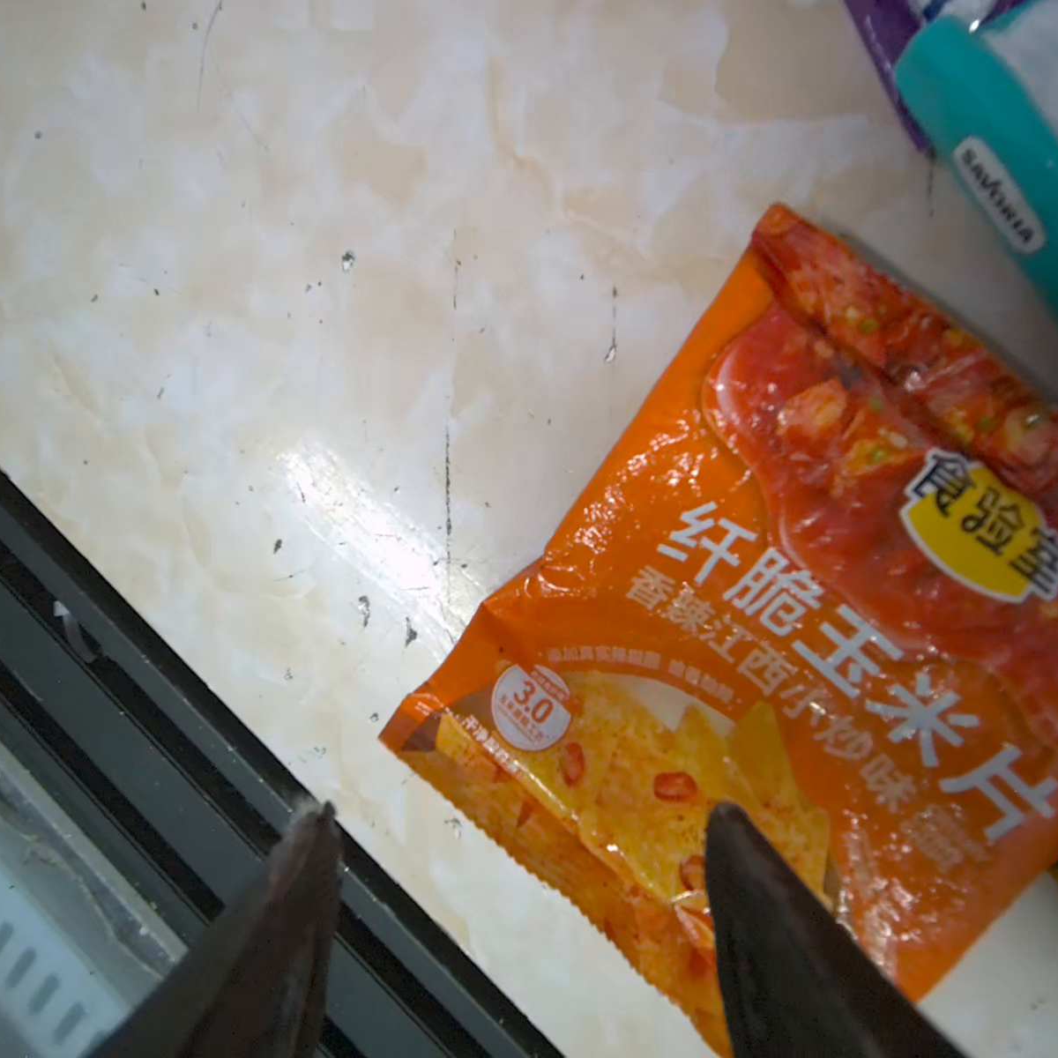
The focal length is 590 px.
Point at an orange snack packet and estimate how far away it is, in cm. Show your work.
Position in the image: (855, 614)
Opposite edges: (581, 908), (1046, 404)
Size in pixels = √((1046 − 581)² + (908 − 404)²) = 686 px
Actual size ≈ 14.0 cm
Distance from the camera = focal length × actual size / size in pixels = 590 × 14.0 / 686 = 12.0 cm
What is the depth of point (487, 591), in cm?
15.8
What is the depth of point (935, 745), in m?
0.121
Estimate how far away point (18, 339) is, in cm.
18.2
